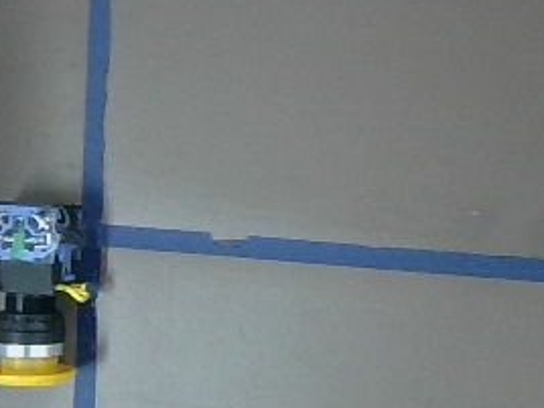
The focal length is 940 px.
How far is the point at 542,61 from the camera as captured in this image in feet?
1.277

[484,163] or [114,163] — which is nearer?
[484,163]

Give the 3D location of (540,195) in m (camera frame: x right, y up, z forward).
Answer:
(0.113, 0.004, 0.392)

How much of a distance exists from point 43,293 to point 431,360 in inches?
6.58

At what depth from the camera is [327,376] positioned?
0.412m

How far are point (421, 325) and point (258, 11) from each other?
15.1 cm

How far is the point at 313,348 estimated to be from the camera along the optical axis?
1.352 feet

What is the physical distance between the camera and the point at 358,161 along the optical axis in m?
0.405

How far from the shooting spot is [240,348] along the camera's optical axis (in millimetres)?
418

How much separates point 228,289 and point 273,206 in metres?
0.042

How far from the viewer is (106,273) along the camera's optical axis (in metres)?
0.429

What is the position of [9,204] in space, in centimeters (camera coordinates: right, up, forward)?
(-10.9, -0.1, 40.6)

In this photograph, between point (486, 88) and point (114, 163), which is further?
point (114, 163)

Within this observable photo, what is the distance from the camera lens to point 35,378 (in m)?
0.403

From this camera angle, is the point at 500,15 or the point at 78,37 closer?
the point at 500,15

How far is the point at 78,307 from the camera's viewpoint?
0.431m

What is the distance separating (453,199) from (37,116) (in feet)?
0.611

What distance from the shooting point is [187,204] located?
16.54 inches

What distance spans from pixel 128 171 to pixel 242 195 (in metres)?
0.052

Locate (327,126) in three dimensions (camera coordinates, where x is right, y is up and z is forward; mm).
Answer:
(24, 33, 407)

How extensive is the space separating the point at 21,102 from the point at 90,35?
43 mm
